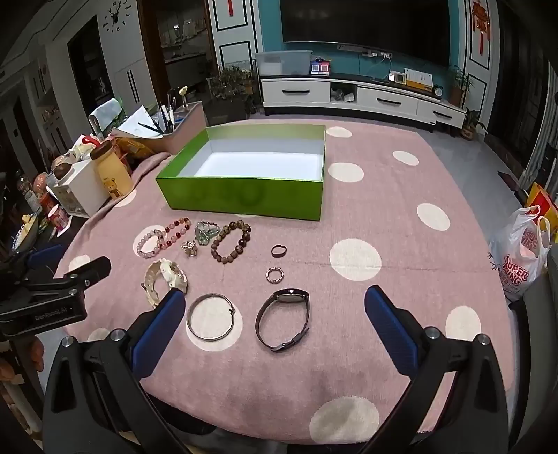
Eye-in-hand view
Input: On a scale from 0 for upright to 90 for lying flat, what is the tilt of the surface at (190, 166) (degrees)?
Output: around 3 deg
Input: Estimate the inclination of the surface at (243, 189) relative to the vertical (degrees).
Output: around 1 deg
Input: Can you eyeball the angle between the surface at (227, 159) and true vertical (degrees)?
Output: around 89 deg
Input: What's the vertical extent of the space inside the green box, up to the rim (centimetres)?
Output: around 7.2 cm
